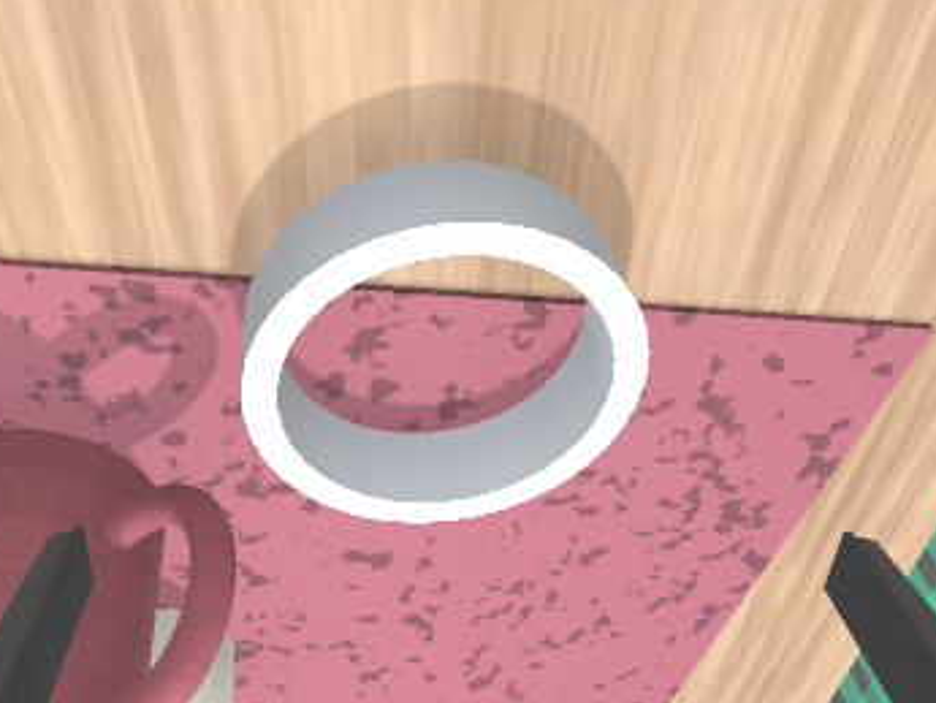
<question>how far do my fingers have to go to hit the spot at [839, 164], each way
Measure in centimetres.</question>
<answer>9.3 cm to the right, then 2.3 cm up, then 10.0 cm forward</answer>
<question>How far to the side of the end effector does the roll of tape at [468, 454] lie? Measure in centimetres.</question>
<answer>1.1 cm to the right</answer>
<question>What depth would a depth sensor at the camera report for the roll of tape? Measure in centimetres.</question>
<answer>23.2 cm</answer>
